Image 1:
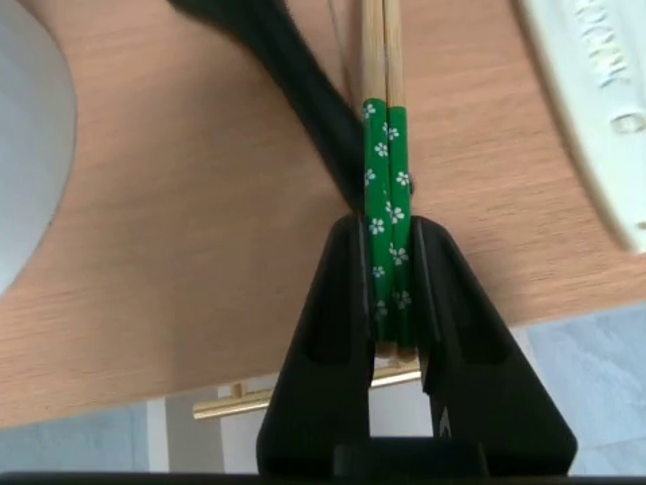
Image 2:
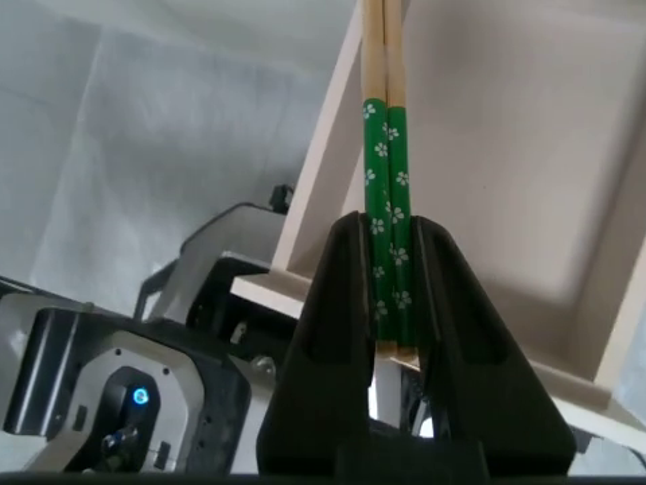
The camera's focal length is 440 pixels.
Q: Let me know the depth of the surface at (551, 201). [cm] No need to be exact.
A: From the lens, the surface at (551, 201) is about 54 centimetres away.
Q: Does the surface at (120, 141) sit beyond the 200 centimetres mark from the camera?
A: no
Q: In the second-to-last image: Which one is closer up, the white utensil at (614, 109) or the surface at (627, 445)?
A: Of the surface at (627, 445) and the white utensil at (614, 109), the one nearer the lens is the white utensil at (614, 109).
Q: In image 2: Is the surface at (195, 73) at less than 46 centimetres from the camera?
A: no
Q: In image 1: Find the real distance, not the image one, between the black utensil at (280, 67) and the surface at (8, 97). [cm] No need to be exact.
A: Straight-line distance, the black utensil at (280, 67) to the surface at (8, 97): 9 centimetres.
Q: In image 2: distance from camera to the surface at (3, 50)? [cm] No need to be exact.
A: In camera coordinates, the surface at (3, 50) has a depth of 98 centimetres.
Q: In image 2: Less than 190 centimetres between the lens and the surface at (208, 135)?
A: yes
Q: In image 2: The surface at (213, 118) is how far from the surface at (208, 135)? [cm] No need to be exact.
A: The distance of the surface at (208, 135) from the surface at (213, 118) is about 4 centimetres.
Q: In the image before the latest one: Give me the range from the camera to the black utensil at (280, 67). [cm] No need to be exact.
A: The camera sees the black utensil at (280, 67) at a depth of 17 centimetres.
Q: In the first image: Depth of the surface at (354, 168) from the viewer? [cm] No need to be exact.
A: The z-distance from the camera to the surface at (354, 168) is 16 centimetres.
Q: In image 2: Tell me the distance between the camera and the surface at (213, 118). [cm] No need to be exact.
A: Relative to the camera, the surface at (213, 118) sits at a depth of 107 centimetres.
